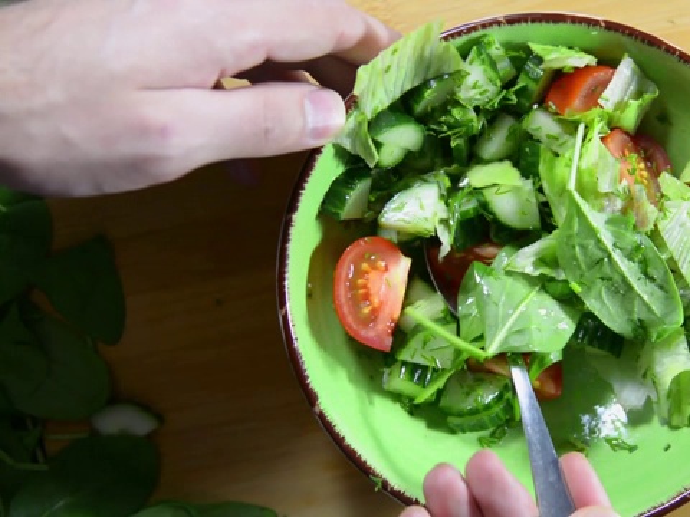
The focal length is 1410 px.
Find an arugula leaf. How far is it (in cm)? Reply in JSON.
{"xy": [618, 273], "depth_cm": 53.5}
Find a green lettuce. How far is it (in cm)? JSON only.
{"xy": [394, 82], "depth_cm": 53.0}
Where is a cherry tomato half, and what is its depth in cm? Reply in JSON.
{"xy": [371, 290], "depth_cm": 54.8}
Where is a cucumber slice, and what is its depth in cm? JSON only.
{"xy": [473, 392], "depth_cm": 55.6}
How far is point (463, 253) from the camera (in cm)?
57.0
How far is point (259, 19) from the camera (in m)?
0.494
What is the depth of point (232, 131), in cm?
48.4
